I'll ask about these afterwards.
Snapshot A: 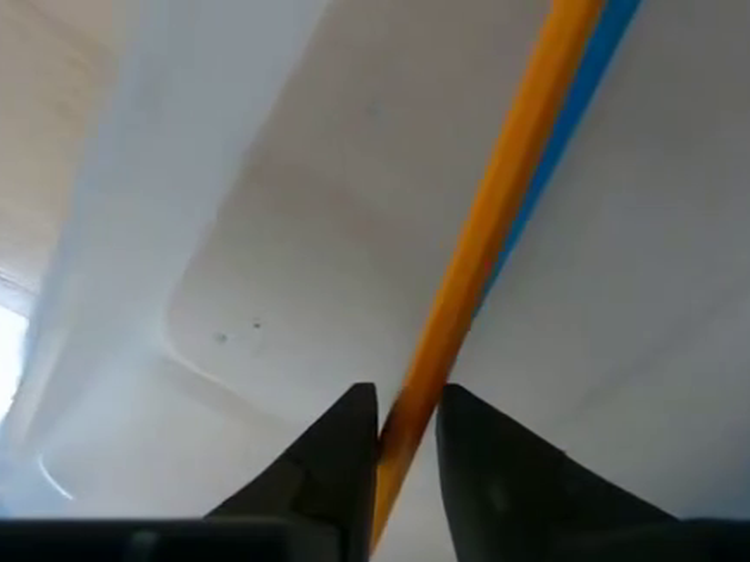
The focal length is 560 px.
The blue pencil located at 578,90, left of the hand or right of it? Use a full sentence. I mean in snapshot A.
The side of the gripper that the blue pencil located at 578,90 is on is the right.

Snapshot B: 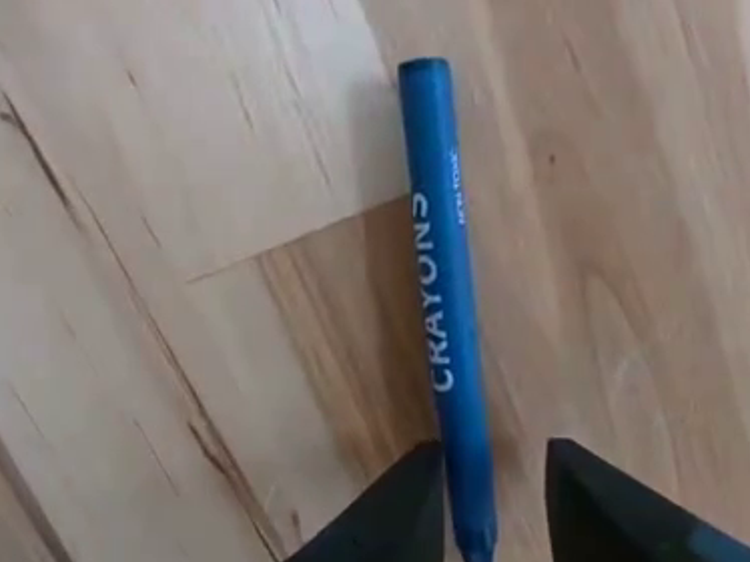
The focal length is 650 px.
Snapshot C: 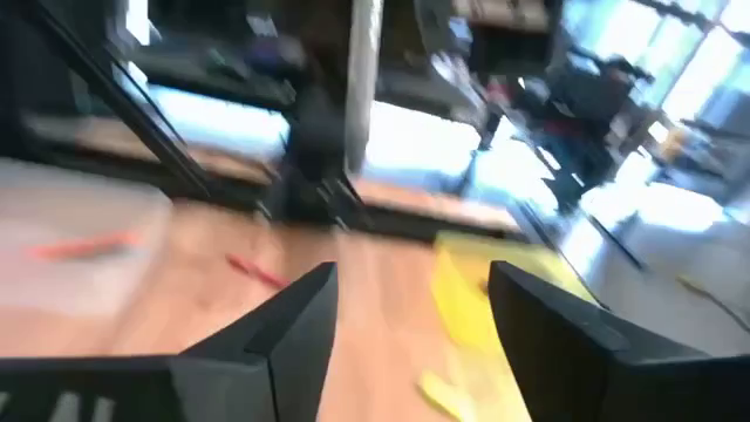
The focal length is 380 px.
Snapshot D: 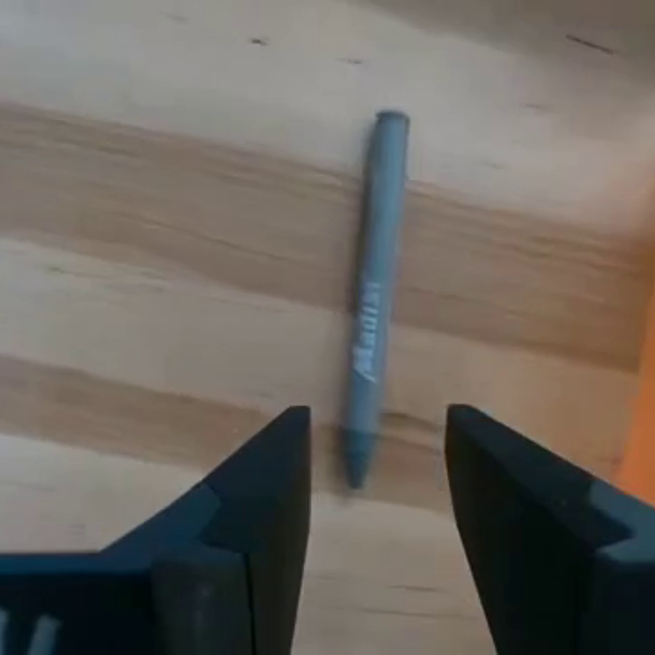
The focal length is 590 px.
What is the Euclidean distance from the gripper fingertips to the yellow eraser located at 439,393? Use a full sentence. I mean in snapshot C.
The distance separating the yellow eraser located at 439,393 from the fingertips is 30.2cm.

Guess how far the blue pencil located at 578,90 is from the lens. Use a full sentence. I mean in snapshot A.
From the lens, the blue pencil located at 578,90 is about 10.3cm away.

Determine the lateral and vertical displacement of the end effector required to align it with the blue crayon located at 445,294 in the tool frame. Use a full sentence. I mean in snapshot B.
To center the blue crayon located at 445,294 on the tool axis, the gripper moves 1.0cm left and 2.9cm up.

